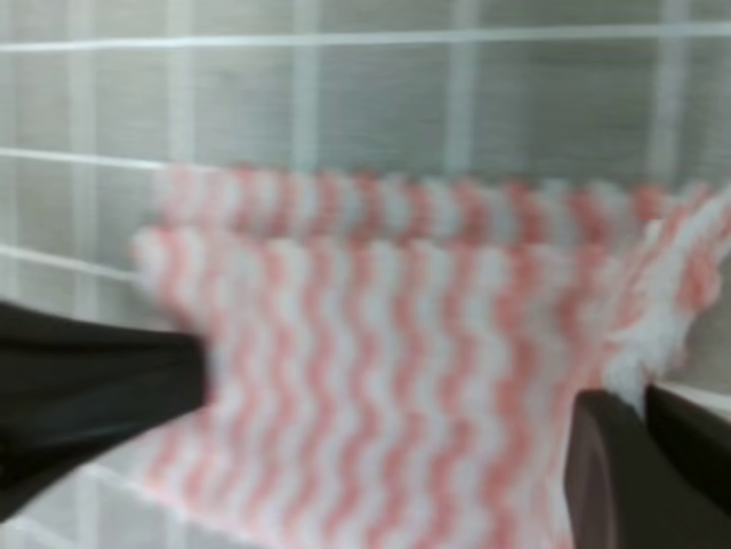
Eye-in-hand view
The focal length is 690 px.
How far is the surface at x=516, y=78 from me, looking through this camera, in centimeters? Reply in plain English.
Looking through the camera, the surface at x=516, y=78 is about 16.9 cm away.
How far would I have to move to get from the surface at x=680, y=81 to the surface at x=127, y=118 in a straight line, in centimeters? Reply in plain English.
The segment joining the surface at x=680, y=81 and the surface at x=127, y=118 has a length of 17.3 cm.
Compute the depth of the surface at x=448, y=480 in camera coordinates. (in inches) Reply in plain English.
Along the camera's viewing axis, the surface at x=448, y=480 is 6.9 in out.
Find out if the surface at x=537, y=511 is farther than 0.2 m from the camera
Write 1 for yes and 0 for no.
0
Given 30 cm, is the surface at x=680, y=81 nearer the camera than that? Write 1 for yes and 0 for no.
1
